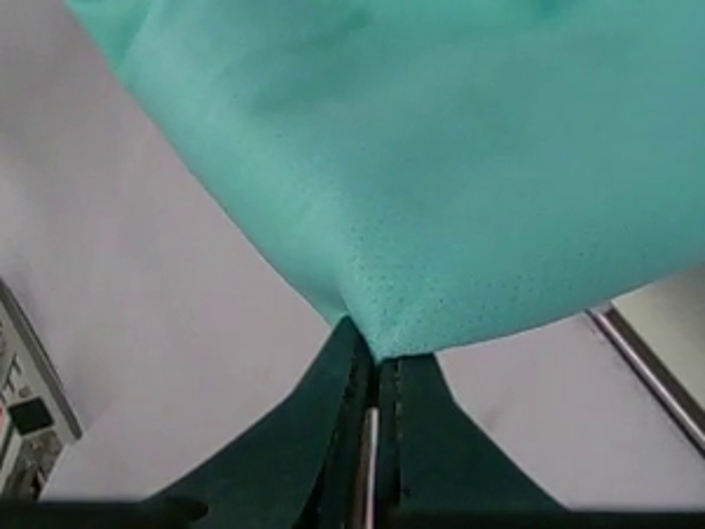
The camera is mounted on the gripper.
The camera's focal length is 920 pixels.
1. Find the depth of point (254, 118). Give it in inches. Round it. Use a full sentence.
The camera sees point (254, 118) at a depth of 7 inches.
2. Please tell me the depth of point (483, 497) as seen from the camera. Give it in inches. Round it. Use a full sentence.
Point (483, 497) lies at roughly 3 inches from the camera.
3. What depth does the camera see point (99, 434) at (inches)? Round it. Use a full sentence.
The camera is separated from point (99, 434) by 30 inches.
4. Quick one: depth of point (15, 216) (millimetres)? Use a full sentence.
The distance from the camera to point (15, 216) is 777 millimetres.
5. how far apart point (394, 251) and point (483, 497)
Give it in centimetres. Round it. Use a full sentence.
As the crow flies, point (394, 251) to point (483, 497) is 7 centimetres.
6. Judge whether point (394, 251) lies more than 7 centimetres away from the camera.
yes
